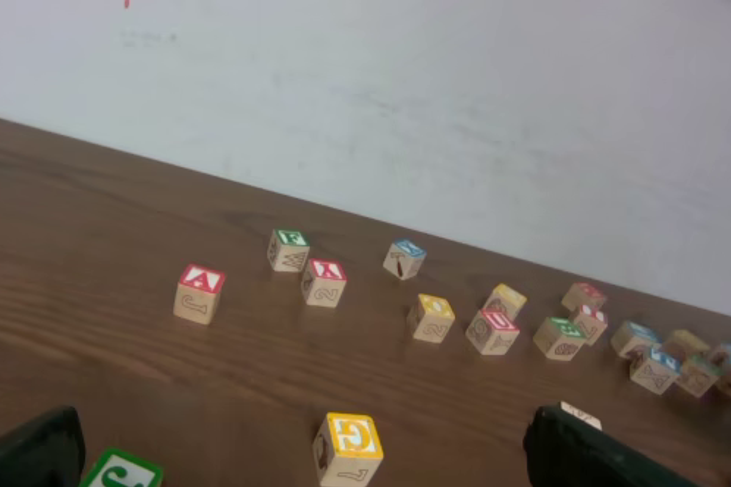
What lateral and vertical jog brings the TCP onto the line toward the lone yellow cube?
Options: 1.1 inches to the left, 5.6 inches up | 1.1 inches to the right, 5.6 inches up | 1.1 inches to the right, 5.6 inches down | 1.1 inches to the left, 5.6 inches down
1.1 inches to the right, 5.6 inches down
Quick check: fingertips to the lone yellow cube, along the approach axis, how far?
Options: 2.1 inches | 5.0 inches | 7.8 inches | 3.2 inches
5.0 inches
